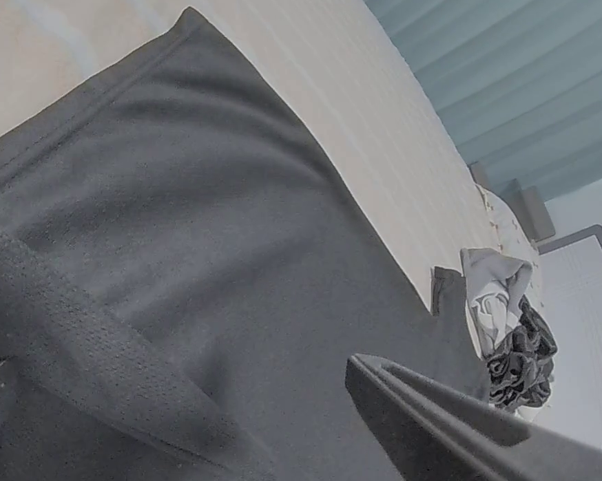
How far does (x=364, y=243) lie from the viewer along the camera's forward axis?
31.6 centimetres

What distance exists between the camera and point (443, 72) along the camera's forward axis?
1.476 m

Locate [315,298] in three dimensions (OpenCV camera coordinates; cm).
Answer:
(0.9, 3.6, 23.2)

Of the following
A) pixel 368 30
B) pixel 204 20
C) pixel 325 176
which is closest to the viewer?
pixel 204 20

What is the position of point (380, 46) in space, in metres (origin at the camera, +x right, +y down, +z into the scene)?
(0.225, -0.473, 0.850)

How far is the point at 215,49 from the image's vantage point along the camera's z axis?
0.675 ft

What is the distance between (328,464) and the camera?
0.203 meters

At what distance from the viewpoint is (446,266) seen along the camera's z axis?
572mm

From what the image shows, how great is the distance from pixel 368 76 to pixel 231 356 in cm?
54.6

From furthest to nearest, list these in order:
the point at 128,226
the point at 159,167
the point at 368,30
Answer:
the point at 368,30 > the point at 159,167 > the point at 128,226

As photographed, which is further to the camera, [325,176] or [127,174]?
[325,176]

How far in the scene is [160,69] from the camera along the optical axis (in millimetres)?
168

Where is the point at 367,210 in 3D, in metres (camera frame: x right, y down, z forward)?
(0.065, -0.028, 0.359)

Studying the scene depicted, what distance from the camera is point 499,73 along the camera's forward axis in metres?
1.432

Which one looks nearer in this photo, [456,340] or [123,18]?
[123,18]

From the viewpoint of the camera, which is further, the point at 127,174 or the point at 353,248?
the point at 353,248

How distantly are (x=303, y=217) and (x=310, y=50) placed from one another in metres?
0.254

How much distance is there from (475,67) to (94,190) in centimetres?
170.9

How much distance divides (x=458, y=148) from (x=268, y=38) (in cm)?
164.3

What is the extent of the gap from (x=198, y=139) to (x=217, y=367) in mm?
115

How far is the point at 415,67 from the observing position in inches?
58.36

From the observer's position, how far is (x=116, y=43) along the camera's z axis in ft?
0.497

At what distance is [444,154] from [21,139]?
3.408 feet
